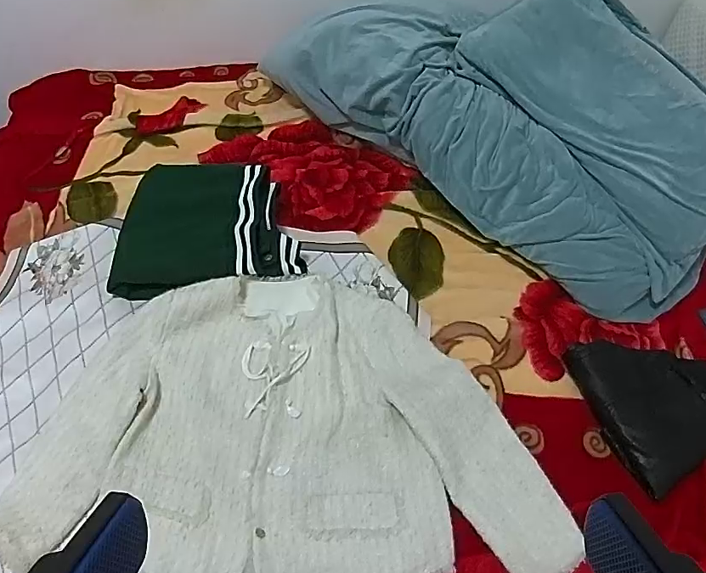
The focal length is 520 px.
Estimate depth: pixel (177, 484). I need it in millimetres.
It's 667 mm away.

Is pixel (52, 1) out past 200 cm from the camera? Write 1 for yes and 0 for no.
0

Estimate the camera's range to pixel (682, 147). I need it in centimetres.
Roughly 88.2 cm.

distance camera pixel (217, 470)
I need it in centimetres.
Somewhere near 69.0 cm.

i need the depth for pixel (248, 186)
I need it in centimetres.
Close to 95.4 cm.

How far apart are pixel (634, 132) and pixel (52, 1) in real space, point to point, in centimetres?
They're about 149.2 cm apart.

